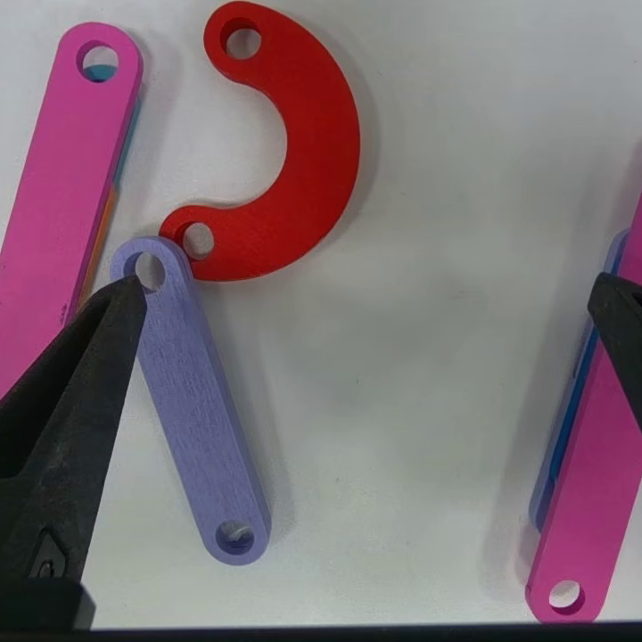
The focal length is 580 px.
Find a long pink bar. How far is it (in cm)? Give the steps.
Location: (46, 233)
Opposite edges: (5, 233), (93, 257)
Size in the image = √((93 - 5)² + (257 - 233)²) = 91 px
True size ≈ 2.1 cm
Distance from the camera = focal length × true size / size in the image = 580 × 2.1 / 91 = 13.4 cm
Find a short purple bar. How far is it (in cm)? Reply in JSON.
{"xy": [191, 402], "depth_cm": 14.6}
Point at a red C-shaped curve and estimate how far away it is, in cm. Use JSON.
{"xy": [289, 160], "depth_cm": 14.3}
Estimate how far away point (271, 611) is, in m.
0.157
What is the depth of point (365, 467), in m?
0.155
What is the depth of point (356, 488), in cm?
15.5
